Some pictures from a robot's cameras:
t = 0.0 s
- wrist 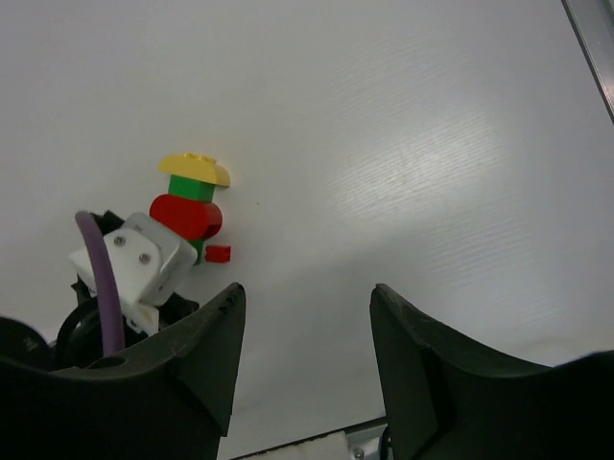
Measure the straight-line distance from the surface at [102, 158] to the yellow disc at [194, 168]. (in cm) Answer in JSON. {"estimate_cm": 13.0}
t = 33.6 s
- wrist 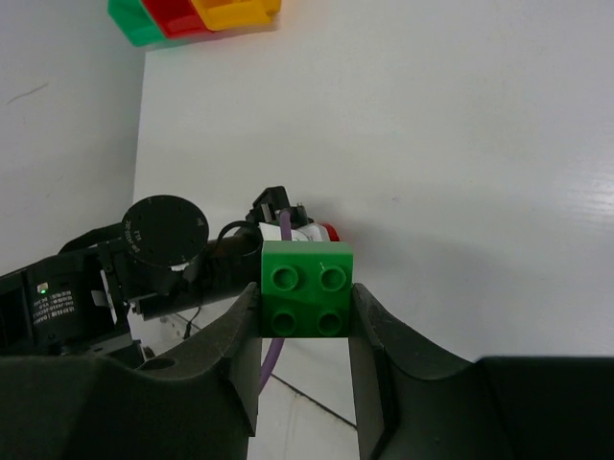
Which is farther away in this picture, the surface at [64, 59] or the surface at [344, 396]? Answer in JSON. {"estimate": "surface at [64, 59]"}
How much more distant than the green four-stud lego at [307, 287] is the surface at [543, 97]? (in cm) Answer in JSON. {"estimate_cm": 17.7}
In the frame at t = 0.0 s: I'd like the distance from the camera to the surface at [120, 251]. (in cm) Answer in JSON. {"estimate_cm": 20.5}
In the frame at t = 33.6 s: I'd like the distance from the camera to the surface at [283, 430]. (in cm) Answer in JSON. {"estimate_cm": 49.7}
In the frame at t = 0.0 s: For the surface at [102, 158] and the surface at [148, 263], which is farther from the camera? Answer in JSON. {"estimate": "surface at [102, 158]"}
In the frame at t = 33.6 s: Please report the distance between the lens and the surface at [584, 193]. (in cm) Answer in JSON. {"estimate_cm": 29.1}
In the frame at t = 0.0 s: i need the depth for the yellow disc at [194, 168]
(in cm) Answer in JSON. {"estimate_cm": 34.3}
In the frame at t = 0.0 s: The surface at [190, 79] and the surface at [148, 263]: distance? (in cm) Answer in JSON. {"estimate_cm": 24.1}
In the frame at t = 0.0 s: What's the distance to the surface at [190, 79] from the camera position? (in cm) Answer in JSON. {"estimate_cm": 37.4}
